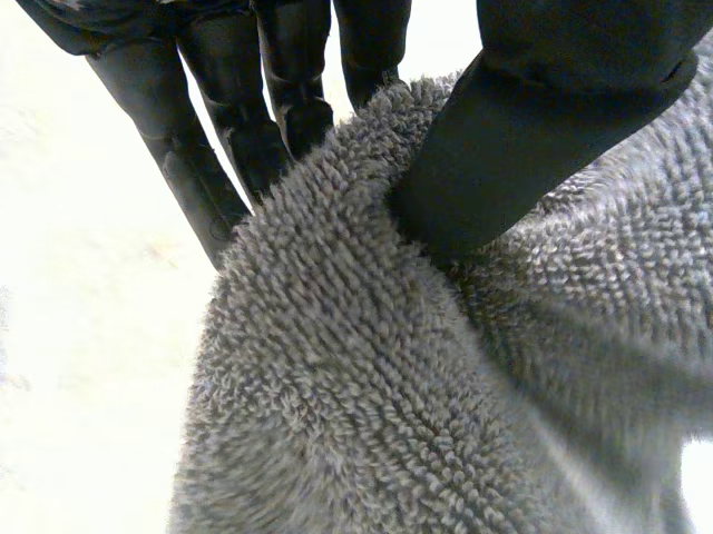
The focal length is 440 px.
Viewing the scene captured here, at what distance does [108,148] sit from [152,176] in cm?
6.3

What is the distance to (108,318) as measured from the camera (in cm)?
55.6

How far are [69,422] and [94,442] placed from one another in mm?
39

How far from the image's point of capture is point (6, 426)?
530 millimetres

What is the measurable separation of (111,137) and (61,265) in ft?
0.574

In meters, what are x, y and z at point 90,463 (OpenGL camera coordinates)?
(-0.338, -0.245, -0.550)

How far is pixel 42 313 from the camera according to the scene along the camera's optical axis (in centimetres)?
54.0

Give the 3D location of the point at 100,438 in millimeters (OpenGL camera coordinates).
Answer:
(-327, -215, -552)

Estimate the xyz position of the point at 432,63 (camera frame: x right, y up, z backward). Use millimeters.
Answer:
(114, 313, -657)

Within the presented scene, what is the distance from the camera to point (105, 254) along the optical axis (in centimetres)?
55.6

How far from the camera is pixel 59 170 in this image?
21.46 inches

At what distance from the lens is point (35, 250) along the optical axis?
53.9 cm

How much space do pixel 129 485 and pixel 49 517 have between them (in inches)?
3.76

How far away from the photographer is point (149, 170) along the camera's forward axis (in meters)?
0.568

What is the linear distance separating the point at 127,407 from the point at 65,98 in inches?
15.82

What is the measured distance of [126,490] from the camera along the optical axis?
558 mm

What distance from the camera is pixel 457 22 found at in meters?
0.669
